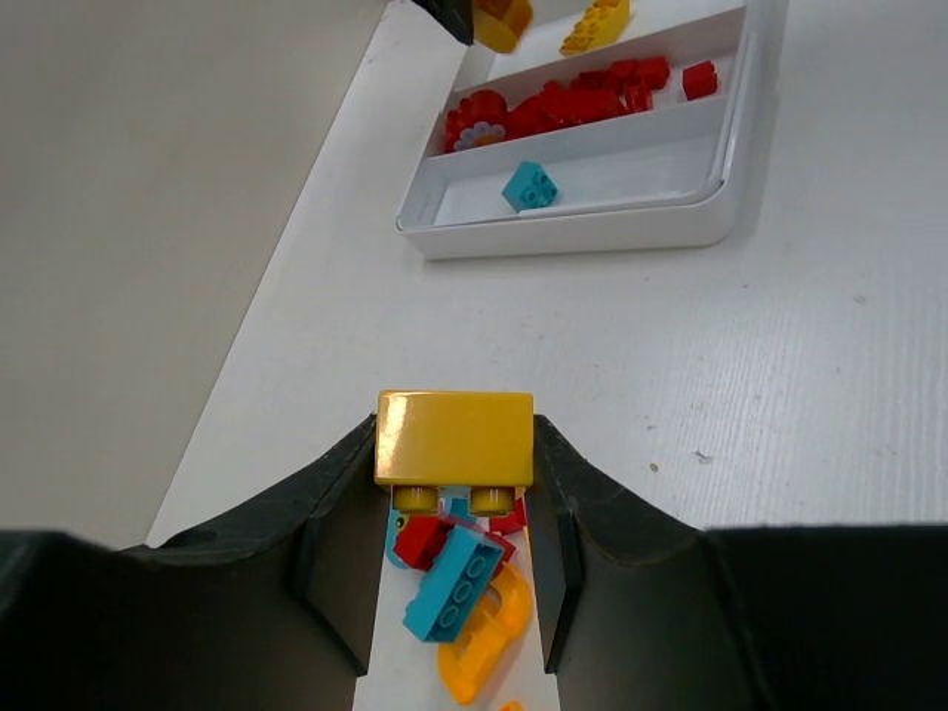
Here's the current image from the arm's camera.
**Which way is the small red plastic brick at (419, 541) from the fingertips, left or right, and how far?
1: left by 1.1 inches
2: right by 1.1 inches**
1

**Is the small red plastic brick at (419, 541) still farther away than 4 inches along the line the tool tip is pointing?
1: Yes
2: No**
2

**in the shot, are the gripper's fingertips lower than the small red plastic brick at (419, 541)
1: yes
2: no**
2

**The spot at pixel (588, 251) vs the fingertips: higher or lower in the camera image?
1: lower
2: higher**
2

